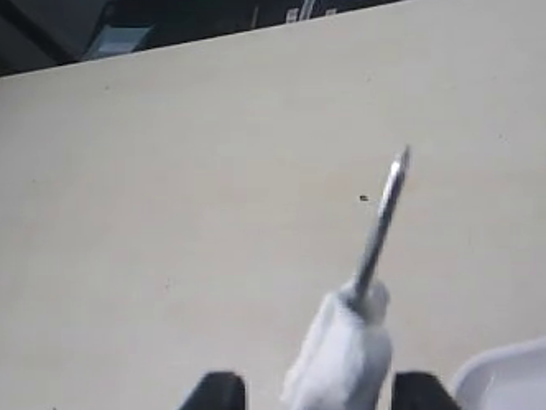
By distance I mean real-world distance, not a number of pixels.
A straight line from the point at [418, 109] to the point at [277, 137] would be 5.2 in long.
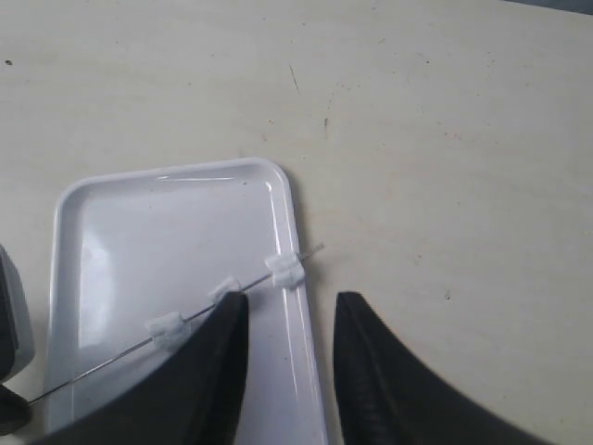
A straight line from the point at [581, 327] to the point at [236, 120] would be 13.2 in long.
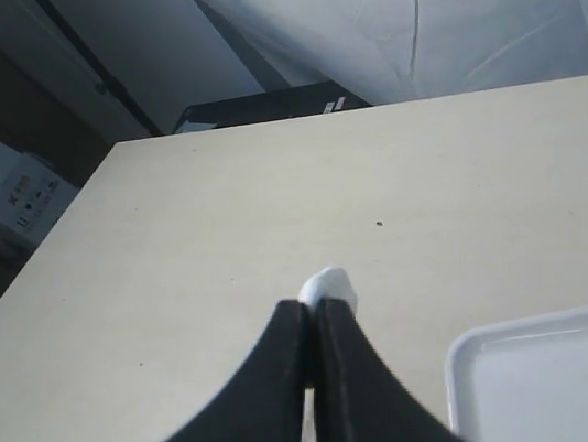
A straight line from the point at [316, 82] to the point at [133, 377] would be 31.2 in long.
